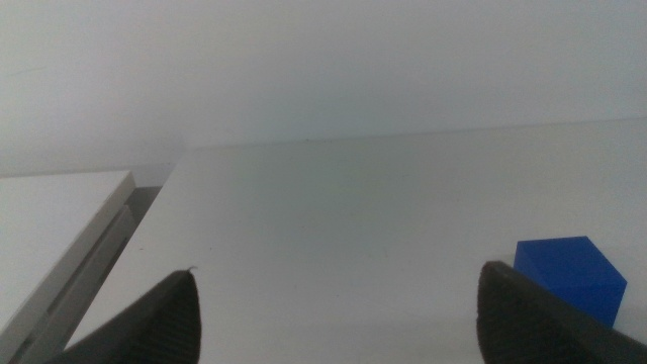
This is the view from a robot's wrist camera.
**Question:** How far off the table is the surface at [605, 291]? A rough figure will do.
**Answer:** 2 inches

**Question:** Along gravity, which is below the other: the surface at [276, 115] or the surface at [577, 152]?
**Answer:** the surface at [577, 152]

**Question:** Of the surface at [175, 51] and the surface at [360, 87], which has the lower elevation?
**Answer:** the surface at [360, 87]

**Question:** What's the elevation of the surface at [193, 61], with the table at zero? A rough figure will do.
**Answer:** 5 inches

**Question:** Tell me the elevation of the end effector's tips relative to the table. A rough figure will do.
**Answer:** 7 inches

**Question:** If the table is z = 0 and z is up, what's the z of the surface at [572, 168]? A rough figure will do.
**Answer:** 0 inches

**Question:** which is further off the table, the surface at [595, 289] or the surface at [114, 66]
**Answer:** the surface at [114, 66]

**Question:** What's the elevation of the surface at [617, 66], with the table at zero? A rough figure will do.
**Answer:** 3 inches

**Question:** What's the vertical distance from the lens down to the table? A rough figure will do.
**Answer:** 10 inches

